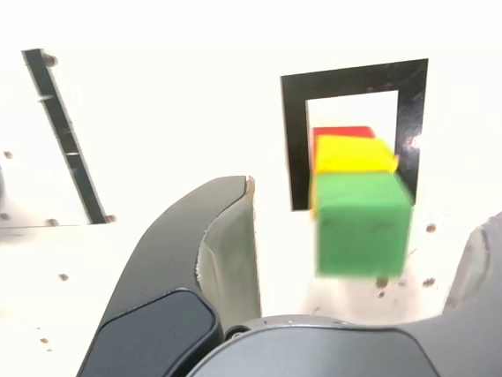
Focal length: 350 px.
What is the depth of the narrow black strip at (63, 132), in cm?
27.8
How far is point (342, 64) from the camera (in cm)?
23.0
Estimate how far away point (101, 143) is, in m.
0.282
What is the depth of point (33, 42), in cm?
25.2
